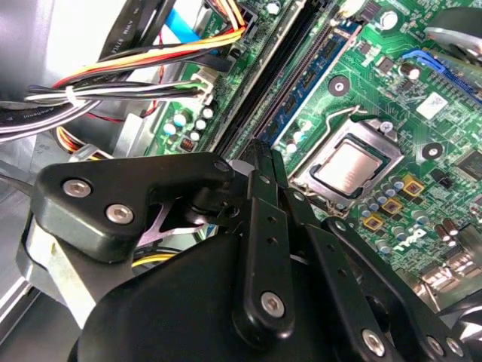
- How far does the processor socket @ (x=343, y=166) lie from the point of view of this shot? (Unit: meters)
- The distance from the camera to the processor socket @ (x=343, y=166) is 0.191 meters.
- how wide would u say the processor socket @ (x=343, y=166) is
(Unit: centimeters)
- Width-wise, the processor socket @ (x=343, y=166) comes in at 5.6 centimeters.
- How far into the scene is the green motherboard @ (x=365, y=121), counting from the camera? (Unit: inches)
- The green motherboard @ (x=365, y=121) sits 7.0 inches from the camera.
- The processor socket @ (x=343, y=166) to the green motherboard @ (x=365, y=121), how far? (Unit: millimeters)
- The processor socket @ (x=343, y=166) and the green motherboard @ (x=365, y=121) sit about 31 millimeters from each other.
